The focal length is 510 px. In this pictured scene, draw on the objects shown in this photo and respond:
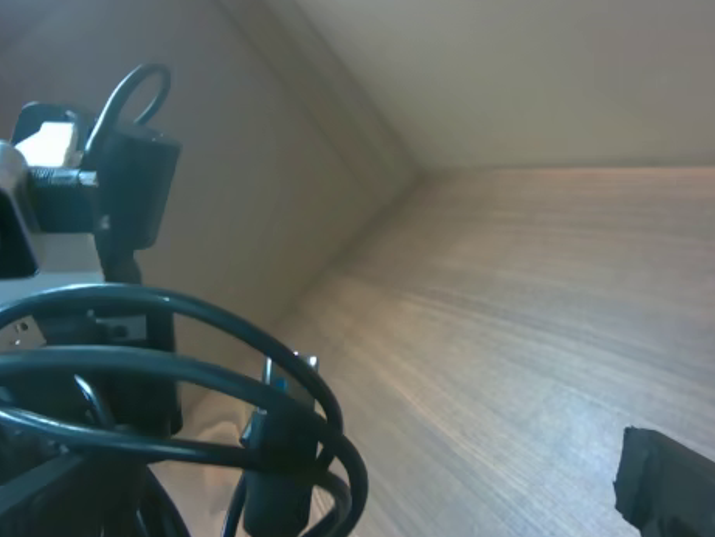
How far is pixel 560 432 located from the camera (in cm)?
39.5

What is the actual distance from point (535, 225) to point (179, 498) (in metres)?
0.63

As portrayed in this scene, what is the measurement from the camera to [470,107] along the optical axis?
28.99 inches

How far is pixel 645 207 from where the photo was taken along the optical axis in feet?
1.67

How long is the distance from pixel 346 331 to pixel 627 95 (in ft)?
1.57

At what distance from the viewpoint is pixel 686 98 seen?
460 mm

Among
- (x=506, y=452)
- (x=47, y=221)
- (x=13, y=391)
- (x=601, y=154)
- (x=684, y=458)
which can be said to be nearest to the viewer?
(x=684, y=458)

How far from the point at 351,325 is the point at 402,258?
136mm

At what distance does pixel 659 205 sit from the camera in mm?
495

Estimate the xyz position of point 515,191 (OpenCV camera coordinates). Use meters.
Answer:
(0.230, -0.111, 0.714)

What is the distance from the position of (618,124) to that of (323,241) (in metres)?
0.57

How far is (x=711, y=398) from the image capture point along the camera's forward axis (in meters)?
0.33

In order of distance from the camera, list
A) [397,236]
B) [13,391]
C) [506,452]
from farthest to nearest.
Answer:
[397,236] > [506,452] > [13,391]

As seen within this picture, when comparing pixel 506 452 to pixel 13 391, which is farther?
pixel 506 452

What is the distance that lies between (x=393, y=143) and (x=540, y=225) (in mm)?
466

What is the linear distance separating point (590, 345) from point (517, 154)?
15.24 inches

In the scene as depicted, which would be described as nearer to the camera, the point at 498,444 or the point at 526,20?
the point at 498,444

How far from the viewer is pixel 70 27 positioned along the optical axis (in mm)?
788

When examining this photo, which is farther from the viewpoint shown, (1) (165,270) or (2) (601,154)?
(1) (165,270)

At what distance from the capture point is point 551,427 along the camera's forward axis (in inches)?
15.88

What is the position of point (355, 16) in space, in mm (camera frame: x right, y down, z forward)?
(-1, -390, 775)

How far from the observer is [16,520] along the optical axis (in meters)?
0.07

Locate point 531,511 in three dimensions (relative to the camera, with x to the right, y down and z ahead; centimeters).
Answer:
(13.0, 18.1, 36.6)
